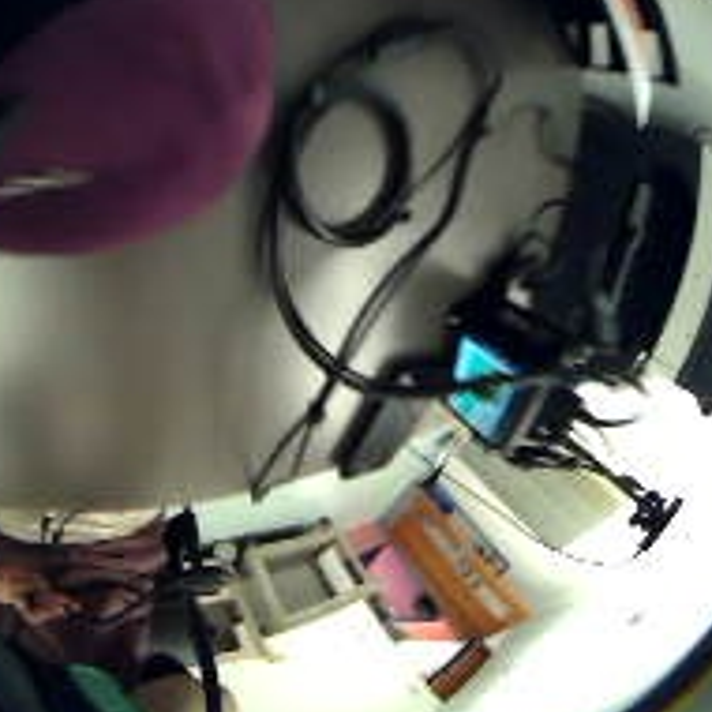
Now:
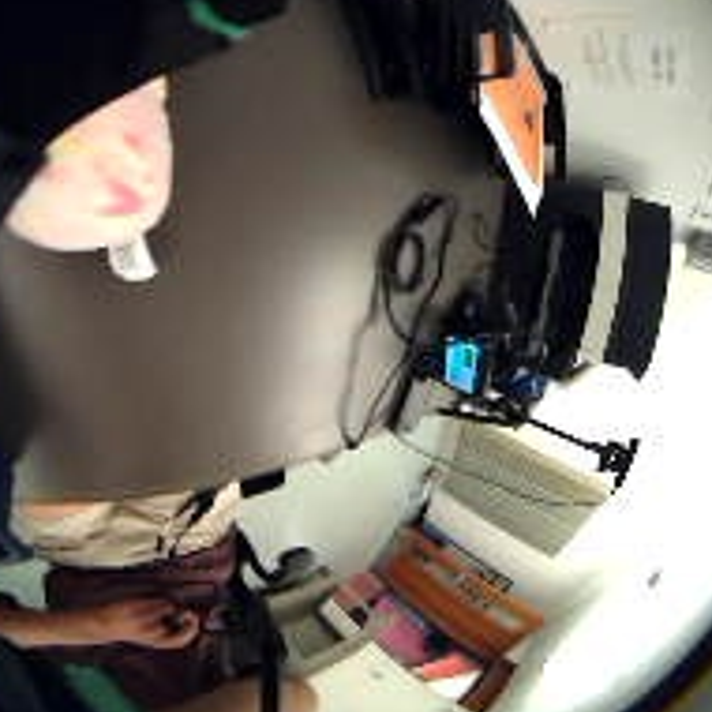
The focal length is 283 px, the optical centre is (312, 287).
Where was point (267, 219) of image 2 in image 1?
out of view
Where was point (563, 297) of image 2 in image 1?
[641, 281]
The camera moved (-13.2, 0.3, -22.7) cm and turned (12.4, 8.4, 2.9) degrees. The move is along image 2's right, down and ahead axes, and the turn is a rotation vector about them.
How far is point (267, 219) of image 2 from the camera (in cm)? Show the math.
Match in image 1: out of view, so can't triangulate
Depth by eye ≈ 24.9 cm
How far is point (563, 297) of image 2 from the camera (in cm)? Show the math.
Match in image 1: (641, 281)
Lens distortion: too large to triangulate
Depth by eye ≈ 75.5 cm
